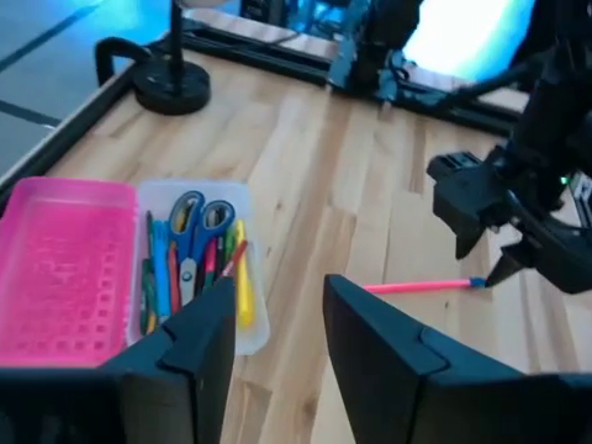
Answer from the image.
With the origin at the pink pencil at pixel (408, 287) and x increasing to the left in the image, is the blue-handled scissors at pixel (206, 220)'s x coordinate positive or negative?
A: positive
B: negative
A: positive
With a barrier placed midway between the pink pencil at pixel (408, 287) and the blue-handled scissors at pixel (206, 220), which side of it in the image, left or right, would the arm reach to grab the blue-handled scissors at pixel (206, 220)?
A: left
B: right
A: left
